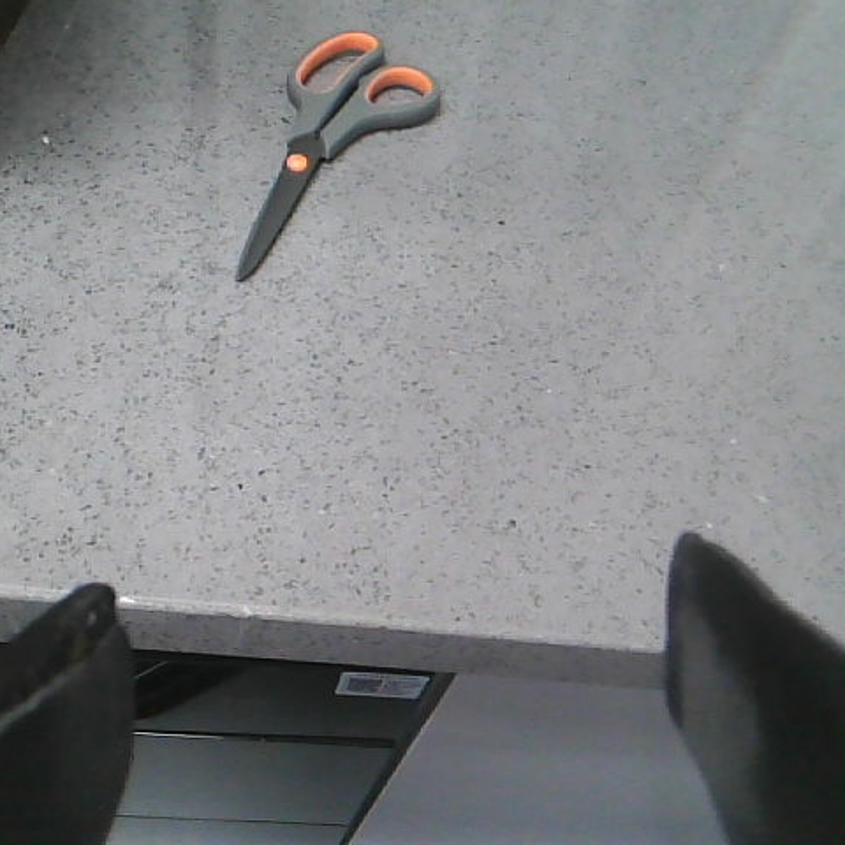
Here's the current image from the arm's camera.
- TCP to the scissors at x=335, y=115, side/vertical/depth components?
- Left by 0.033 m, up by 0.052 m and forward by 0.378 m.
